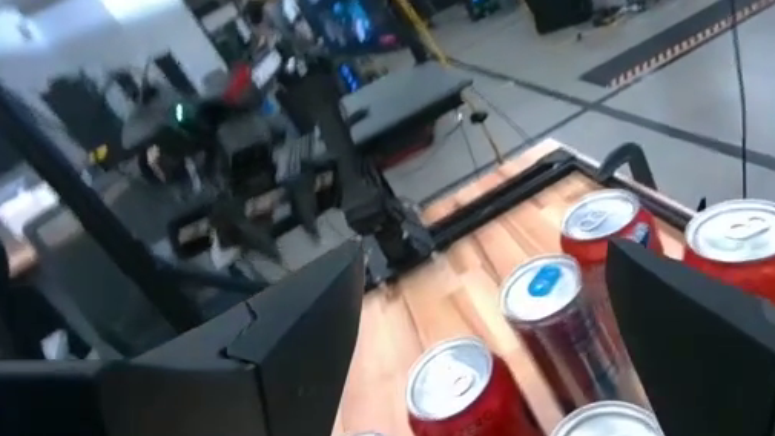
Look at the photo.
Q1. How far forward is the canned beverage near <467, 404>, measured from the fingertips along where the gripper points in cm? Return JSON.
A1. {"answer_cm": 10.0}

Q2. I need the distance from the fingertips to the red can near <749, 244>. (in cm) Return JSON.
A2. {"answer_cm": 21.4}

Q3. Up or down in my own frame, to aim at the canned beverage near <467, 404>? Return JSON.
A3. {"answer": "down"}

